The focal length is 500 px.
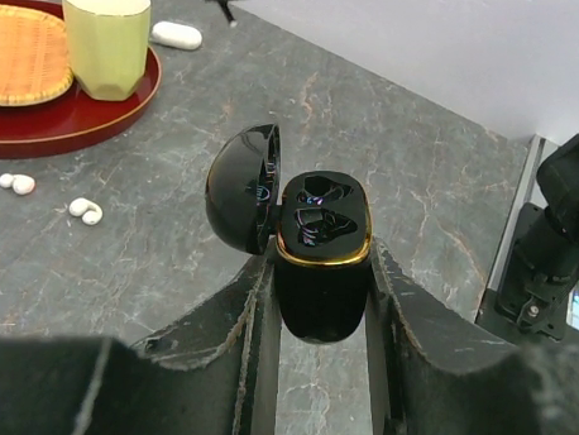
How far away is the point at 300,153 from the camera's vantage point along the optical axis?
591mm

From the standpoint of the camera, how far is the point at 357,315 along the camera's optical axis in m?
0.125

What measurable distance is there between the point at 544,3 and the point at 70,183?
64.3cm

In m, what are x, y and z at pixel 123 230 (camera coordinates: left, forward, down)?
(0.147, 0.455, 0.011)

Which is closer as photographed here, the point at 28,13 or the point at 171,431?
the point at 171,431

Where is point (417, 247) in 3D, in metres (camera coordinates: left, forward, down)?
(-0.136, 0.519, 0.032)

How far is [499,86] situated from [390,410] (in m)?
0.759

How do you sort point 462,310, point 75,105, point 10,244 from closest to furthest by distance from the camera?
point 10,244
point 462,310
point 75,105

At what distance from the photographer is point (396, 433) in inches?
3.15

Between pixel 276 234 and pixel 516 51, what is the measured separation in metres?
0.714

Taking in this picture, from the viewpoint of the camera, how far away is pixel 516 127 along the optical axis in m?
0.758

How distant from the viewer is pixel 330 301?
0.121 metres

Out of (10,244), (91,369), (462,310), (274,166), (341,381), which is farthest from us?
(462,310)

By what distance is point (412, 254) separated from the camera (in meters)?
0.510

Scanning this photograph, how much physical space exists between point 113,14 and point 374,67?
18.13 inches

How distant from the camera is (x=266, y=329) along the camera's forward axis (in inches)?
3.80

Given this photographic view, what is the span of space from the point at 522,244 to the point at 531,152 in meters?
0.258

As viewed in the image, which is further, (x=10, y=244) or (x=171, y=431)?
(x=10, y=244)

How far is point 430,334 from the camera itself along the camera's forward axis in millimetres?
82

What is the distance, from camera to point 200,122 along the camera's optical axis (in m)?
0.592

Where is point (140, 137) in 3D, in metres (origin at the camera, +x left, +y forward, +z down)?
(0.161, 0.550, -0.088)

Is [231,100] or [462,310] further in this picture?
[231,100]

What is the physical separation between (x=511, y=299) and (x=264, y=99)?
1.282ft
